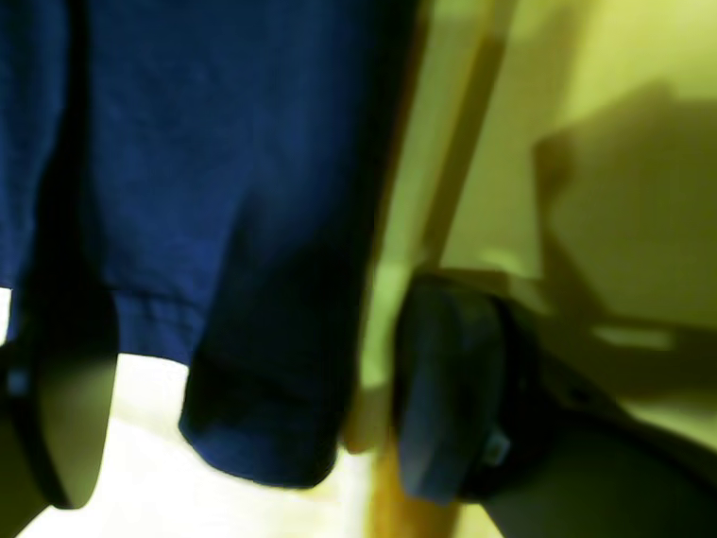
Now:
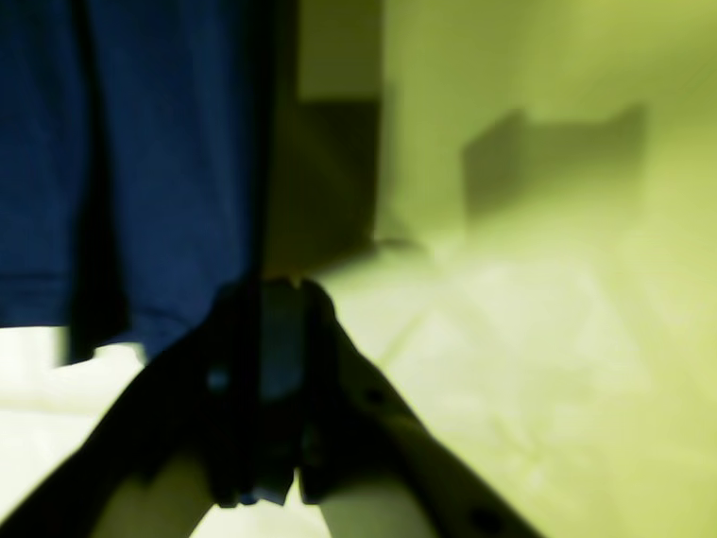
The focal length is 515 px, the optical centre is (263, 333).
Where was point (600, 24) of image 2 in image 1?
out of view
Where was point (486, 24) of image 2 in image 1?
out of view
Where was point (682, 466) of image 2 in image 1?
out of view
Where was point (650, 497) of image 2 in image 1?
out of view
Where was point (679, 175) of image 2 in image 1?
out of view
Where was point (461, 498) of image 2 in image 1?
on the gripper
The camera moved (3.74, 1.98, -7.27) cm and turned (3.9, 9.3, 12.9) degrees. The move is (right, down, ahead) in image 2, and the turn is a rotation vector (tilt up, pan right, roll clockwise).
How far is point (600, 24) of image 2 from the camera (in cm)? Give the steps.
Match in image 1: out of view, so can't triangulate
Depth ≈ 13.5 cm
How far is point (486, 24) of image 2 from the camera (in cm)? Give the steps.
Match in image 1: out of view, so can't triangulate
Depth ≈ 14.3 cm
